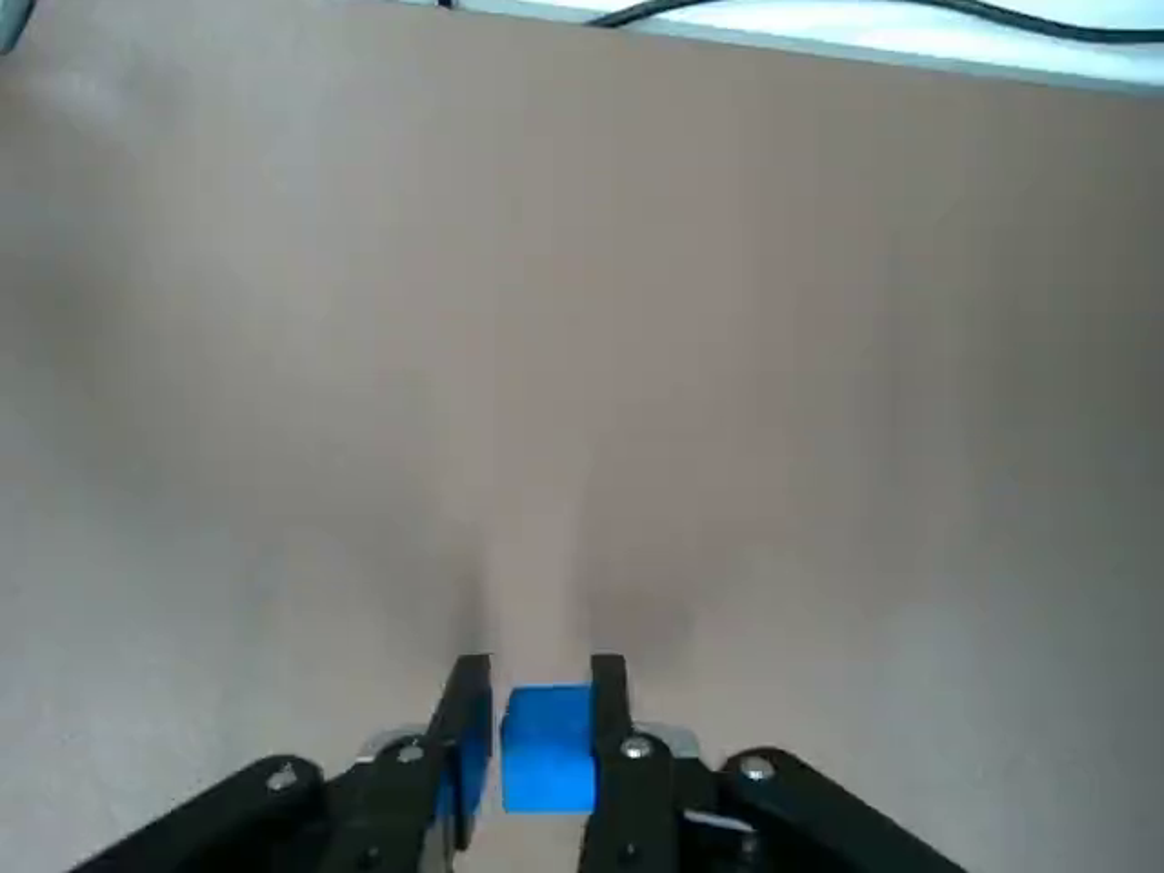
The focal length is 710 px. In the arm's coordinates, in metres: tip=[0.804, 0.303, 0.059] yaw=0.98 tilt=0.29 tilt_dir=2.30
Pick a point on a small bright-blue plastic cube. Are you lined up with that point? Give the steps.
Small bright-blue plastic cube: pixel (546, 744)
Where the gripper would land: (545, 686)
Error right in the picture ≈ 0.000 m
Error up in the picture ≈ -0.009 m
Picture right, in the arm's axes = (cos(yaw), sin(yaw)) = (cos(0.98), sin(0.98)) = (0.557, 0.830)
Picture up, in the arm's axes = (-sin(yaw), cos(yaw)) = (-0.830, 0.557)
Move = error right × picture right + error up × picture up = 0.000 × (0.557, 0.830) + (-0.009) × (-0.830, 0.557) = (0.007, -0.005) m
Target = tip + move = (0.804, 0.303) + (0.007, -0.005) = (0.811, 0.298) m
Length of the move = √(0.007² + (-0.005)²) = 0.009 m
Lined up (within 0.02 m)? 0.009 < 0.02, so yes
